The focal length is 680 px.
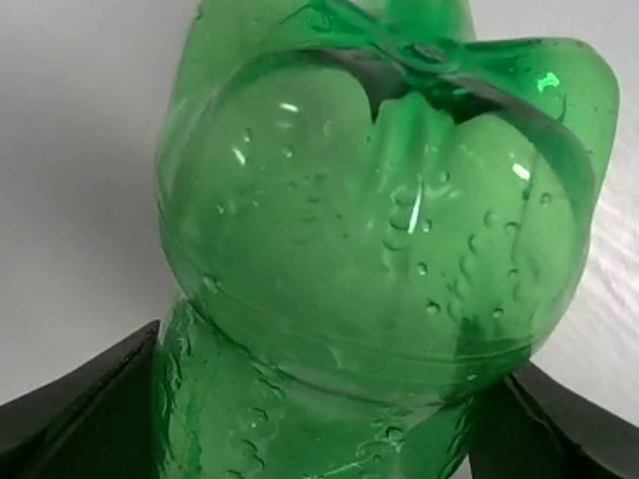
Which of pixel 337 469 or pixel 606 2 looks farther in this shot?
pixel 606 2

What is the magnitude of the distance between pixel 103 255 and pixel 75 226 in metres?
0.019

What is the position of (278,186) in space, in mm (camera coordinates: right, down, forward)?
(-5, -7, 87)

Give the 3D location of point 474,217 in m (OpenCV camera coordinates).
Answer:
(0.020, -0.003, 0.088)

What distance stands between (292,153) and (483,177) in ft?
0.080

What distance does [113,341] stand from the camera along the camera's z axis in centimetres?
27.5

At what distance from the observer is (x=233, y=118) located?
8.8 centimetres

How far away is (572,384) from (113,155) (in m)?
0.202

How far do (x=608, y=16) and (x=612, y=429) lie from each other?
7.93 inches

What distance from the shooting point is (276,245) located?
8.8 centimetres

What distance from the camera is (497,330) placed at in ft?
0.317

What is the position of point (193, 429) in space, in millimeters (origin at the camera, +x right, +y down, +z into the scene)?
(-20, 30, 108)

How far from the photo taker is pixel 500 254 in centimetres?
9.1

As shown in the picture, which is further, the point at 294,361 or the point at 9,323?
the point at 9,323

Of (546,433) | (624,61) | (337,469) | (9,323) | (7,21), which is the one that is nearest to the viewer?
(546,433)

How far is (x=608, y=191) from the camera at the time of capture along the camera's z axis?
9.20 inches

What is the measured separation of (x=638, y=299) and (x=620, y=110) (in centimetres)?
6.7

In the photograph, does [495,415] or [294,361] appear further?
[495,415]

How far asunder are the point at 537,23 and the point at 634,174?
0.219 feet

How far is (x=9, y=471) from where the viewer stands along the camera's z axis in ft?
0.250

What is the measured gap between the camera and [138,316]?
0.899 ft

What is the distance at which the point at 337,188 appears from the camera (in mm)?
86

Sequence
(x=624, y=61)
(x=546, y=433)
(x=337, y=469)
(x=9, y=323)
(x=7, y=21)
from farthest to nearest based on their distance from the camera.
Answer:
1. (x=7, y=21)
2. (x=9, y=323)
3. (x=624, y=61)
4. (x=337, y=469)
5. (x=546, y=433)
